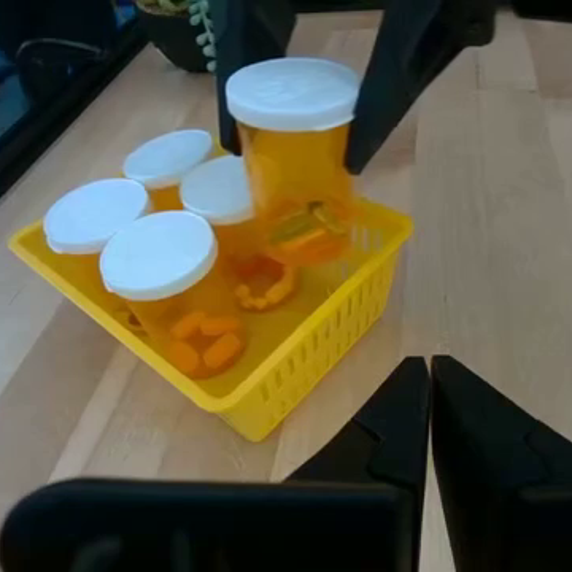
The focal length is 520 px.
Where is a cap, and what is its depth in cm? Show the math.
Position in the image: (158, 256)
Edge pixels: (101, 275), (213, 238)
Span in the image = √((213 - 101)² + (275 - 238)²) = 118 px
True span ≈ 4.4 cm
Depth = focal length × true span / span in the image = 520 × 4.4 / 118 = 19.4 cm
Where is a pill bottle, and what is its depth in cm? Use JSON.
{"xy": [291, 94], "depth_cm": 16.7}
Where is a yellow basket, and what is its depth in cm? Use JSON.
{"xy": [305, 332], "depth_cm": 18.0}
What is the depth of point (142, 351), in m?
0.182
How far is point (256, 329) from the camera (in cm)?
25.5
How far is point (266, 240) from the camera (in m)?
0.204
